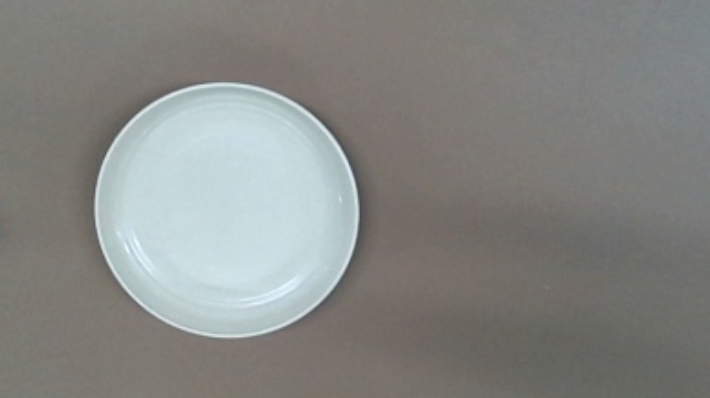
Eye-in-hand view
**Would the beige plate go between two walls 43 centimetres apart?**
Yes.

